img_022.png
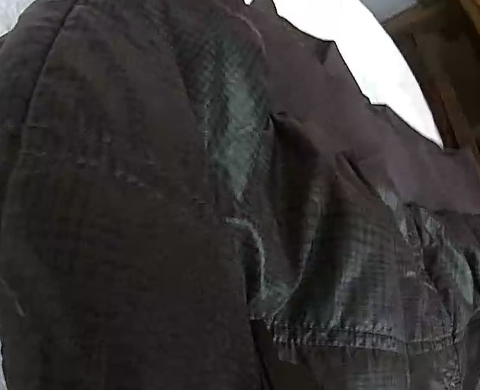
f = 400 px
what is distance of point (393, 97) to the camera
59.3 cm
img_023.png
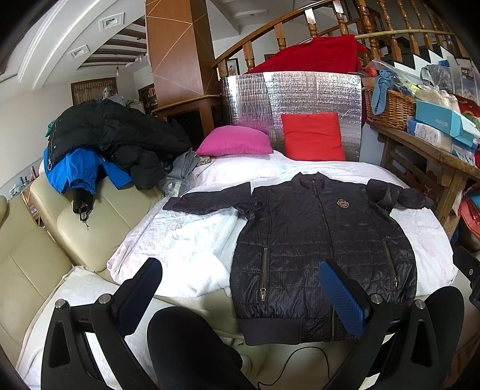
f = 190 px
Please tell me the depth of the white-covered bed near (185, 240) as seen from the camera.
57.7 cm
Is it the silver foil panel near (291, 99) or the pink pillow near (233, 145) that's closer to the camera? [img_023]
the pink pillow
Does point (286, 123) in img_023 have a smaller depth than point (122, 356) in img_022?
no
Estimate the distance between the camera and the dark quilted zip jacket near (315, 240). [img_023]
46.1 cm
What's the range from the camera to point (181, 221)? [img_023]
67.6 cm
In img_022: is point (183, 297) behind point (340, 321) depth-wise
no
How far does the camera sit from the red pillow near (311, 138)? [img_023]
107.2 cm
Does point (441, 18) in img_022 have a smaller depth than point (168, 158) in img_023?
no
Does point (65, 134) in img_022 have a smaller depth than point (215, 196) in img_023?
yes
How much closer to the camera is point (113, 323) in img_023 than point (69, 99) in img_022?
4.9 cm
